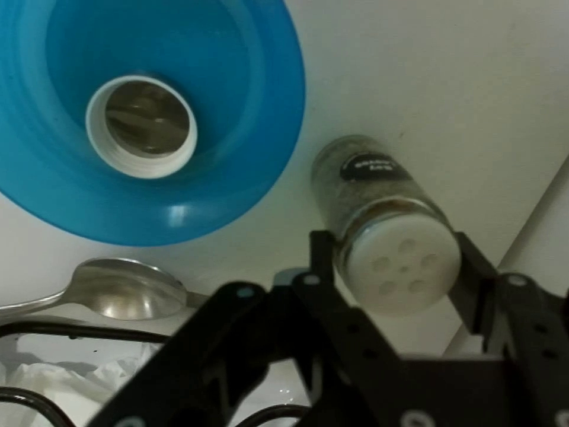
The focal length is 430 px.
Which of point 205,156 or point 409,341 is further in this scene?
point 409,341

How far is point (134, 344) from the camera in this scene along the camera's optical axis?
0.947 feet

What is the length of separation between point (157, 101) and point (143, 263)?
78 mm

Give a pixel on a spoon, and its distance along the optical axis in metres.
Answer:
[121,291], 0.219 metres

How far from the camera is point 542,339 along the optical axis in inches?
3.54

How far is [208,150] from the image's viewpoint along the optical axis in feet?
0.673

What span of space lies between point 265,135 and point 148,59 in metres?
0.060

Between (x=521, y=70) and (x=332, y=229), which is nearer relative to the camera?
(x=332, y=229)

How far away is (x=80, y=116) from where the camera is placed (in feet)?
0.626

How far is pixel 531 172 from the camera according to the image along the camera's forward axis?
0.771ft

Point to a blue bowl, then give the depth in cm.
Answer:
(256,178), 17.7 cm

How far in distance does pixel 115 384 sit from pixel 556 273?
0.274 m

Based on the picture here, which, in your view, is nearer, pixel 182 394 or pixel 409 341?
pixel 182 394

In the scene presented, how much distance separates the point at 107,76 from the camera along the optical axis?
0.188 meters

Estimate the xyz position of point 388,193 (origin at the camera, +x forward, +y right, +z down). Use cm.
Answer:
(15.5, 3.7, -0.7)

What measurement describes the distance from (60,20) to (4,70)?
2.9 centimetres

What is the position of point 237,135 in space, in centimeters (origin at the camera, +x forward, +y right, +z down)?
(20.2, -2.1, -3.6)

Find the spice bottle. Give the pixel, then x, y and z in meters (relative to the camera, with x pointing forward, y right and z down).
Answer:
[365,168], at (0.177, 0.034, -0.018)

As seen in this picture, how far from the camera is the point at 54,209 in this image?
170 mm

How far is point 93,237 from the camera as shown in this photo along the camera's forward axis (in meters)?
0.173
